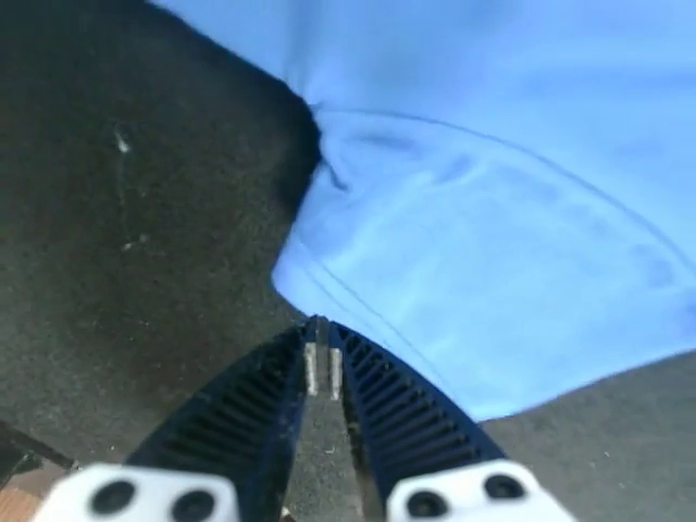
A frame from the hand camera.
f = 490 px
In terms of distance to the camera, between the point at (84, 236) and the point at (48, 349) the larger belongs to the point at (48, 349).
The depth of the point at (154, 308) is 19.1 cm.
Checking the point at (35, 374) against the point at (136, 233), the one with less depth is the point at (136, 233).
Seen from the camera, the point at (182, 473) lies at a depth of 7.9 cm.
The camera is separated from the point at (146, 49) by 14.3 cm.
